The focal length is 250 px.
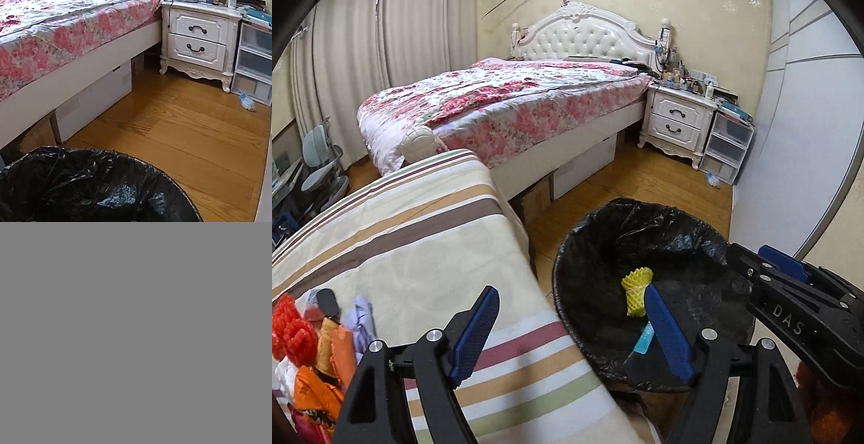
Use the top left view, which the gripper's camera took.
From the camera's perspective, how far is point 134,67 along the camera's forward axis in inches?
67.04

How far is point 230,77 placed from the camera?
1.613m

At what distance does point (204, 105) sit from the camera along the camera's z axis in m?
1.511

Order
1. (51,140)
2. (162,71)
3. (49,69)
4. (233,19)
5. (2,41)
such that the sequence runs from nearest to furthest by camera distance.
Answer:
(2,41) → (49,69) → (51,140) → (233,19) → (162,71)

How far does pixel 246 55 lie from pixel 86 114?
1120 mm

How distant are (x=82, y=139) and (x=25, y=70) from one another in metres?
0.510

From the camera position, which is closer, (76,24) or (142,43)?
(76,24)

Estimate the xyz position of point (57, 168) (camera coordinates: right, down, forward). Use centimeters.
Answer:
(-9.8, 7.0, 28.9)

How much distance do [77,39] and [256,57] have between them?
46.09 inches

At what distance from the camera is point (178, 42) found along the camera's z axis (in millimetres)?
1665

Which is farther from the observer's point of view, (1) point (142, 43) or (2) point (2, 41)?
(1) point (142, 43)

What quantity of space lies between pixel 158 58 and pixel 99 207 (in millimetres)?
1769

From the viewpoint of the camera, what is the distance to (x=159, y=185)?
26.6cm

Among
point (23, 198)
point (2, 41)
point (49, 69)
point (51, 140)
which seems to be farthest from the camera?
point (51, 140)

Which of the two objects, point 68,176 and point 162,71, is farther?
point 162,71

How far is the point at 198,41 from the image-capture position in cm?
158.9

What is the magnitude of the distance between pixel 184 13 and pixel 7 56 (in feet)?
3.961

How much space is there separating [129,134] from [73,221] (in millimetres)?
955

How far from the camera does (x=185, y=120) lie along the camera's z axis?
1357mm

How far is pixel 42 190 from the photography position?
284mm

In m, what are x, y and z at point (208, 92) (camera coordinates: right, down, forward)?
(0.503, -0.142, 1.653)

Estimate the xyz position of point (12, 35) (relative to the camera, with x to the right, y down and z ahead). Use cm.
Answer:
(-39.0, -27.0, 72.3)

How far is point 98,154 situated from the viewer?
295mm
